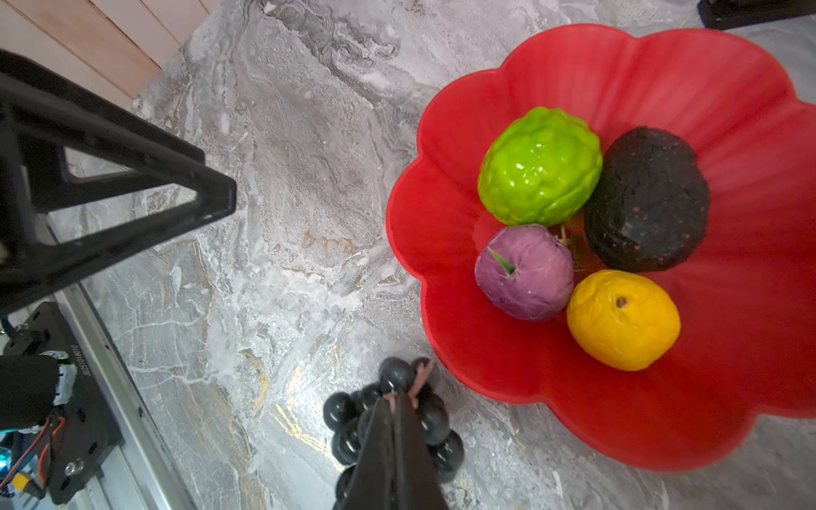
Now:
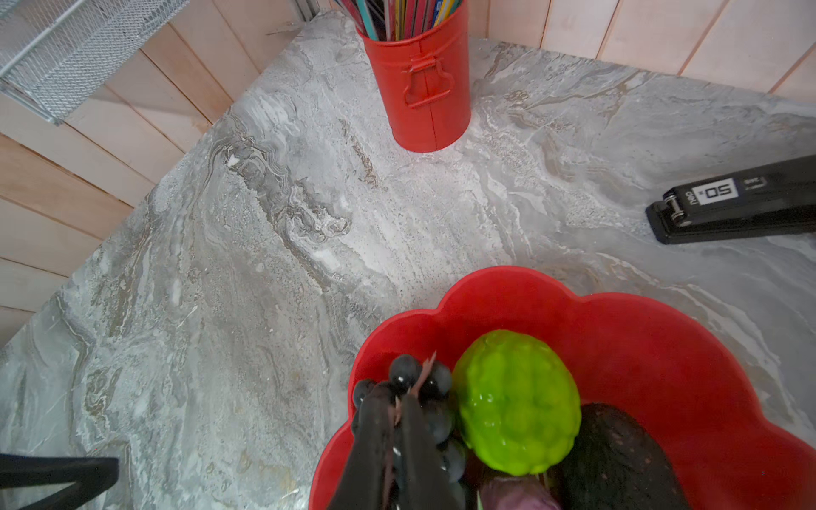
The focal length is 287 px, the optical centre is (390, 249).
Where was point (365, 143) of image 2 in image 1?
out of view
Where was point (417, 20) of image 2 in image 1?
out of view
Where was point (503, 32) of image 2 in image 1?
out of view
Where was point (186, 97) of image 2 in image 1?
out of view
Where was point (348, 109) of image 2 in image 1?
out of view
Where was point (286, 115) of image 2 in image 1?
out of view
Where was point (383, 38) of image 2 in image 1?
out of view
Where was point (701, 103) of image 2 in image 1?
out of view
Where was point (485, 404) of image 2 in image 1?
moved
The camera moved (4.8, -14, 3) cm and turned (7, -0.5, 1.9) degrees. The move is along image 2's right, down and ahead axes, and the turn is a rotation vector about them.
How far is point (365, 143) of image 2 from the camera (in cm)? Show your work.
Match in image 1: out of view, so can't triangulate
Estimated depth ≈ 34.0 cm
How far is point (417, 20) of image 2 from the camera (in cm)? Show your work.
Match in image 1: out of view, so can't triangulate
Estimated depth ≈ 21.0 cm
